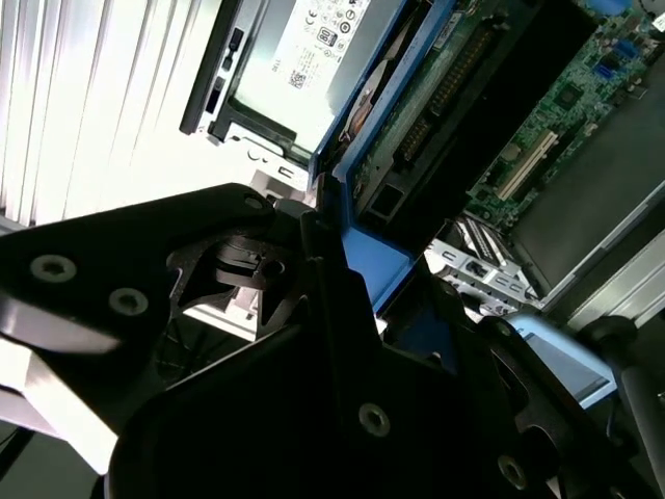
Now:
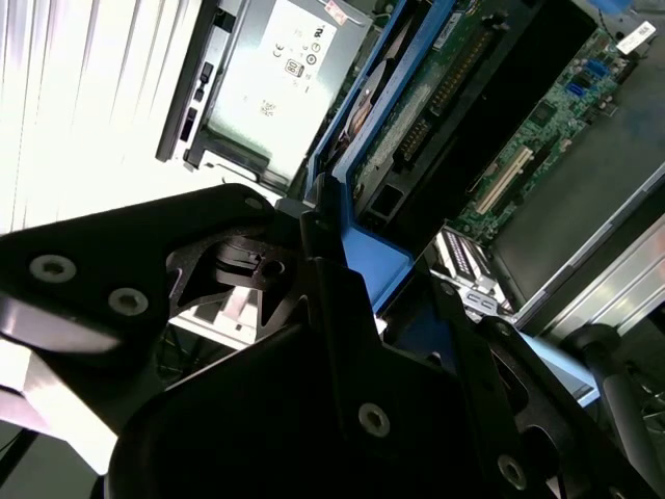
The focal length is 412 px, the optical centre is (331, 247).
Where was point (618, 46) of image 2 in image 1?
[654, 23]
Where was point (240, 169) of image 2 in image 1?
[267, 143]
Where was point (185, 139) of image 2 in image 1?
[211, 111]
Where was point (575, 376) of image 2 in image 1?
[591, 369]
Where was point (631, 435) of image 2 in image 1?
[650, 427]
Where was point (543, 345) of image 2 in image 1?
[560, 336]
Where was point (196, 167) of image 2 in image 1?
[222, 141]
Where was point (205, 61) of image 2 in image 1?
[235, 27]
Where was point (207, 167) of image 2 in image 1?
[233, 141]
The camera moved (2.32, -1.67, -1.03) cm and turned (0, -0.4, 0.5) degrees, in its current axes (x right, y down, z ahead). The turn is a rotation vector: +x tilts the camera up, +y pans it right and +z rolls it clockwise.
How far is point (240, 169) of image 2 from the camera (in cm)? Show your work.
In image 1: (267, 143)
Lens distortion: small
Without the rotation = (267, 143) rotated by (0, 0.4, -0.5) degrees = (269, 144)
Parallax in x = 269 − 240 = 29 px
Pixels from centre = 269 − 331 = -62 px
Depth = (focal length × move right − pixels from centre × move ahead) ÷ parallax = (412 × 2.32 − (-62) × (-1.03)) ÷ 29 = (955.84 − 63.86) ÷ 29 = 891.98 ÷ 29 = 30.8 cm
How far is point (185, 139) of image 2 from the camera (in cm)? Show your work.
In image 1: (211, 111)
Lens distortion: small
Without the rotation = (211, 111) rotated by (0, 0.4, -0.5) degrees = (213, 112)
Parallax in x = 213 − 185 = 28 px
Pixels from centre = 213 − 331 = -118 px
Depth = (focal length × move right − pixels from centre × move ahead) ÷ parallax = (412 × 2.32 − (-118) × (-1.03)) ÷ 28 = (955.84 − 121.54) ÷ 28 = 834.3 ÷ 28 = 29.8 cm
